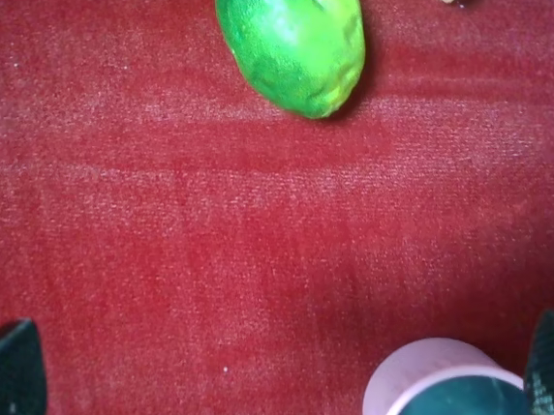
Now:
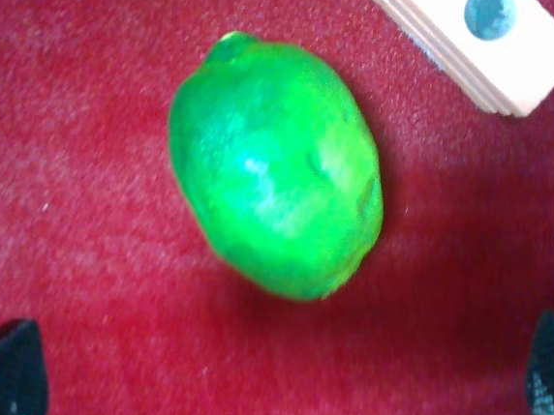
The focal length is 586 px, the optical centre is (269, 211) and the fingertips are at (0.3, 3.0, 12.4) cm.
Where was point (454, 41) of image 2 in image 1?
out of view
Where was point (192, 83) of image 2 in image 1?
out of view
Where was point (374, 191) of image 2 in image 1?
[357, 27]
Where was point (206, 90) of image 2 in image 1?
out of view
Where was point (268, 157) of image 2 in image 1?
out of view
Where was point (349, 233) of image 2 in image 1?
[338, 50]
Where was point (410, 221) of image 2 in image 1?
[392, 86]
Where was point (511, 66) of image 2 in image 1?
out of view
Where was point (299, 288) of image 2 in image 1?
[304, 96]
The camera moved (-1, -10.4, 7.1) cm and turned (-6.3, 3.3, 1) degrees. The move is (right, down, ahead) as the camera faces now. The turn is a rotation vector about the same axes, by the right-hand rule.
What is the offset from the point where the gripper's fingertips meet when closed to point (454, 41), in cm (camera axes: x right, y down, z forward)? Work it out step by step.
In image 1: out of view, so can't triangulate
Depth by eye ≈ 19.0 cm
Right of the camera = (x - centre x) * depth / focal length = (454 - 269) * 19.0 / 586 = 6.0 cm
Down from the camera = (y - centre y) * depth / focal length = (41 - 211) * 19.0 / 586 = -5.5 cm
From the fingertips = (right, down, depth) - fingertips = (6.0, -5.5, 19.0) - (0.3, 3.0, 12.4) = (5.7, -8.5, 6.6) cm
Between the fingers? no
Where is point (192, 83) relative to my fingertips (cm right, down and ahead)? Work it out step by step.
In image 1: out of view, so can't triangulate
Depth by eye ≈ 17.4 cm
Right of the camera = (x - centre x) * depth / focal length = (192 - 269) * 17.4 / 586 = -2.3 cm
Down from the camera = (y - centre y) * depth / focal length = (83 - 211) * 17.4 / 586 = -3.8 cm
From the fingertips = (right, down, depth) - fingertips = (-2.3, -3.8, 17.4) - (0.3, 3.0, 12.4) = (-2.6, -6.8, 5.0) cm
Between the fingers? no
